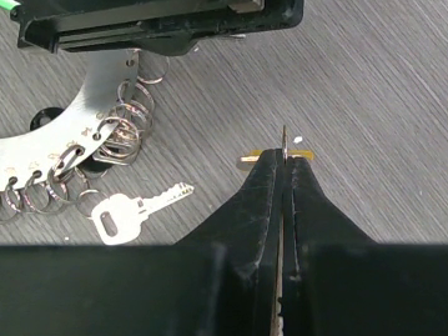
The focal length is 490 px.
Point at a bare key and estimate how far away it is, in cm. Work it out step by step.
Pixel: (119, 216)
Endpoints: (97, 230), (188, 184)
Size in pixels = √((188 - 97)² + (230 - 184)²) = 102 px
Physical size ≈ 5.1 cm
Distance = focal length × physical size / size in pixels = 490 × 5.1 / 102 = 24.5 cm
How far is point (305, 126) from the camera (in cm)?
28.9
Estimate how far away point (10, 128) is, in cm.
25.5
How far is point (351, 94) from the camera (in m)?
0.301
